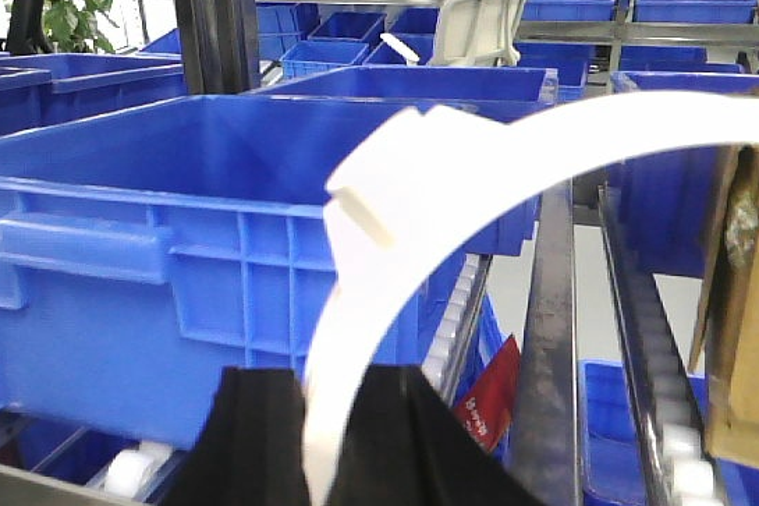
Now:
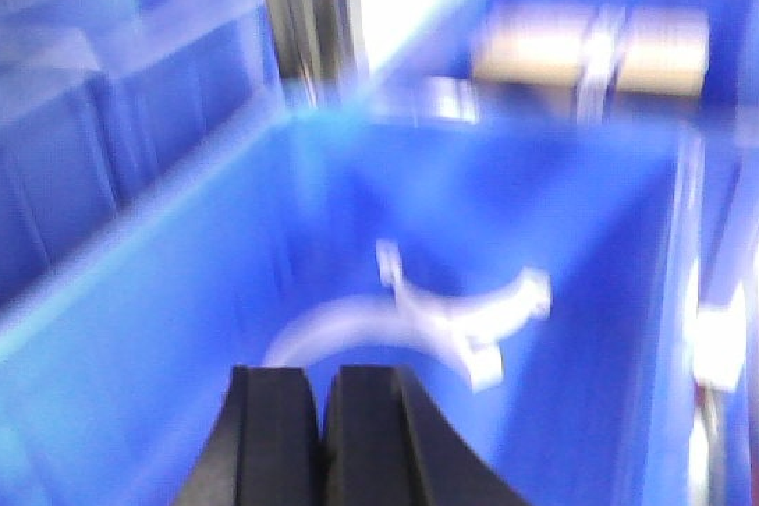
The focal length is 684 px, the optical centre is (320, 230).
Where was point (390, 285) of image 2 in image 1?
hidden
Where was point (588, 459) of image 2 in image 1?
hidden
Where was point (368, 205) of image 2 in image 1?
[257, 169]
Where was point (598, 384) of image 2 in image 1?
hidden
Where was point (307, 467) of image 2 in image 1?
on the gripper
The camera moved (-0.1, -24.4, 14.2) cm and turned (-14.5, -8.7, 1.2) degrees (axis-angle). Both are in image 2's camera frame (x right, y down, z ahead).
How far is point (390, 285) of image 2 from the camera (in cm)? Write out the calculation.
Match in image 1: hidden, so can't triangulate
Depth by eye ≈ 62.1 cm
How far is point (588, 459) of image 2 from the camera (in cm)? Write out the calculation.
Match in image 1: hidden, so can't triangulate
Depth by eye ≈ 45.4 cm
